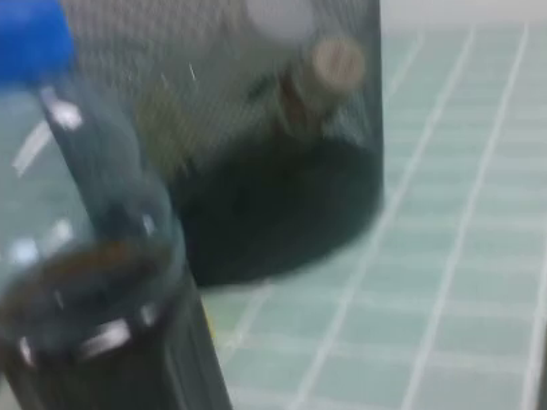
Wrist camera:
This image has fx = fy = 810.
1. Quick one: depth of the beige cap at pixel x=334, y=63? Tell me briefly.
Maybe 41.0cm.
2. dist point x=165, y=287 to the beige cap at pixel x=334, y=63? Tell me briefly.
Just about 19.7cm.
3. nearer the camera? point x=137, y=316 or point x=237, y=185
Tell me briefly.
I'd say point x=137, y=316.
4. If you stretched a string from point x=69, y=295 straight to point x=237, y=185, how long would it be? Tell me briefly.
approx 19.7cm
